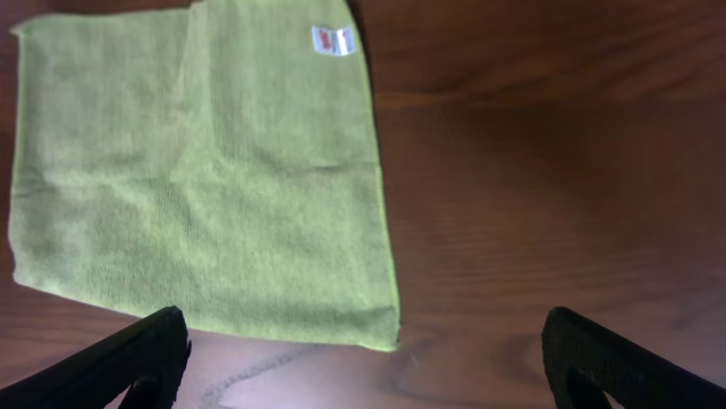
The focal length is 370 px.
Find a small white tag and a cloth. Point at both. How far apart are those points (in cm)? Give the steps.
Small white tag: at (334, 41), depth ≈ 30.8 cm
Cloth: at (197, 199), depth ≈ 30.3 cm
Difference across the image ≈ 17.4 cm
Depth difference = 30.8 − 30.3 = 0.5 cm
Distance = √(difference across the image² + depth difference²) = √(17.4² + 0.5²) = 17.4 cm
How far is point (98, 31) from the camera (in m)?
0.323
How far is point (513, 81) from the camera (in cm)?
29.9
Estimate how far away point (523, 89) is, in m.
0.298
